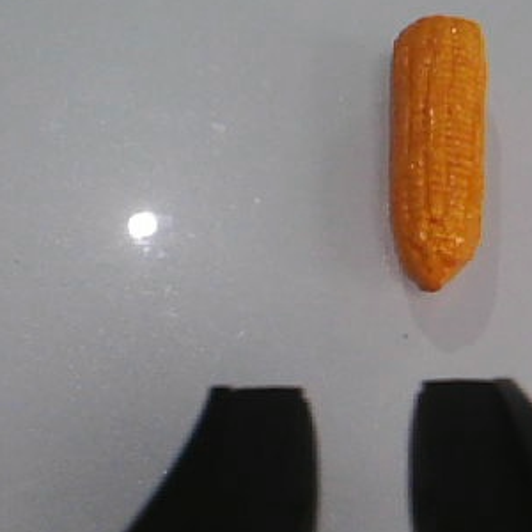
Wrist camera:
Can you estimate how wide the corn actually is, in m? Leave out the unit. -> 0.041
